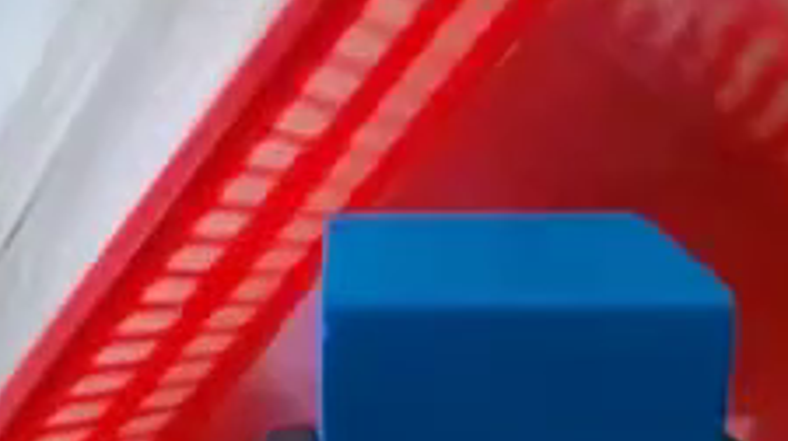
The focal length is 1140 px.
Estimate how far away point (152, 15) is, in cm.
21.4
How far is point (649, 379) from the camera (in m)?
0.08
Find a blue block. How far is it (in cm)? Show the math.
Pixel: (523, 327)
Edge pixels: (323, 432), (719, 432)
Size in pixels = 719 − 323 = 396 px
True size ≈ 2.9 cm
Distance = focal length × true size / size in pixels = 1140 × 2.9 / 396 = 8.3 cm
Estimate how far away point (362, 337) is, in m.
0.08
